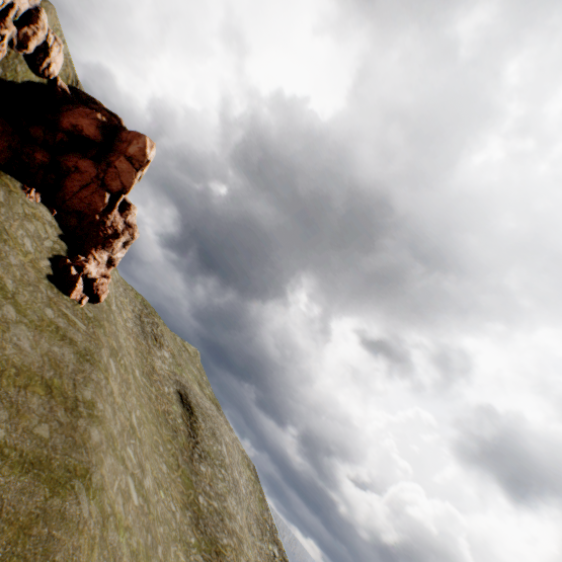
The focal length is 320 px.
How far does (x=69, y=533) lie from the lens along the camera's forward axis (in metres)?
10.4

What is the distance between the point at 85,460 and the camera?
12443 millimetres

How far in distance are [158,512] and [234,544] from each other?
34.9ft

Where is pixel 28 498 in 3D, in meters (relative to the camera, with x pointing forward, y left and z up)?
(9.82, 7.78, -6.64)

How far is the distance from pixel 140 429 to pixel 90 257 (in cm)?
1178

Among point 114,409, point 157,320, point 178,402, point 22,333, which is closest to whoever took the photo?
point 22,333

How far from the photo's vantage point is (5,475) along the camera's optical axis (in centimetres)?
960

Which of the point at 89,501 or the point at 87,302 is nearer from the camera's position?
the point at 89,501

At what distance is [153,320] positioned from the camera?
154 ft

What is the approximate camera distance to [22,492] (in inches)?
384

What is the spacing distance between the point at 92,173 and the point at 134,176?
2.56 metres

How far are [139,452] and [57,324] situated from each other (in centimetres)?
952

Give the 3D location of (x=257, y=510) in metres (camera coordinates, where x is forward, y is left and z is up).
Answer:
(44.74, 3.50, -31.21)

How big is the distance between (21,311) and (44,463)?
6.45 meters

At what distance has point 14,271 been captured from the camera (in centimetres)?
1432

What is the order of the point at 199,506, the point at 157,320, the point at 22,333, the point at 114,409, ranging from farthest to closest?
the point at 157,320, the point at 199,506, the point at 114,409, the point at 22,333

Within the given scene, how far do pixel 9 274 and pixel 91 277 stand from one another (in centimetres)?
614

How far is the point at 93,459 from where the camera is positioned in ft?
42.8

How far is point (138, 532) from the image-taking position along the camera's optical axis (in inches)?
620

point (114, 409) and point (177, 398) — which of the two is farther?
point (177, 398)

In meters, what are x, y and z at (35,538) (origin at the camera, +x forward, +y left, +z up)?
(9.42, 7.23, -7.50)

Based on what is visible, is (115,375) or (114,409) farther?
(115,375)

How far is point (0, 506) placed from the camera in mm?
9028
